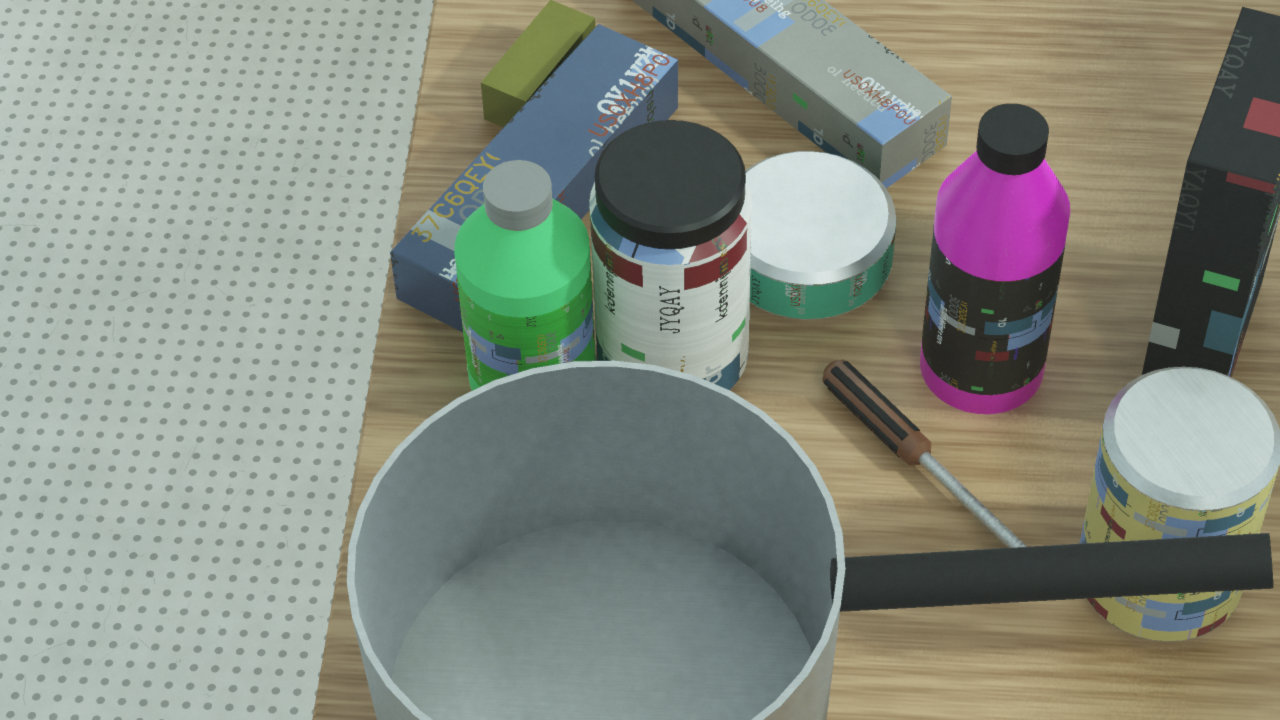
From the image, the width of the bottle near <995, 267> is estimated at 0.2 feet.
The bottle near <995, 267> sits 3.9 feet from the camera.
